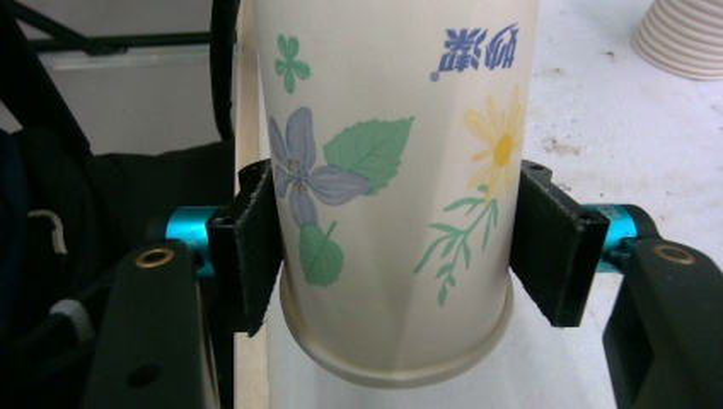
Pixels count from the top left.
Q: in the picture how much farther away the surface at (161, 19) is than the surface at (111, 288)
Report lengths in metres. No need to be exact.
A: ~1.41 m
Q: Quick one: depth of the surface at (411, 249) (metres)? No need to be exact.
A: ~0.07 m
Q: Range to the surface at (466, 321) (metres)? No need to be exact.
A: ~0.08 m
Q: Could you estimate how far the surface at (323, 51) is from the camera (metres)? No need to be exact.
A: ~0.06 m
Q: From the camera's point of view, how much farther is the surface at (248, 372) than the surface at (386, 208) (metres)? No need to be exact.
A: ~0.08 m
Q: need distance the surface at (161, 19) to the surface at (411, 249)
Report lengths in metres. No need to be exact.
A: ~1.78 m
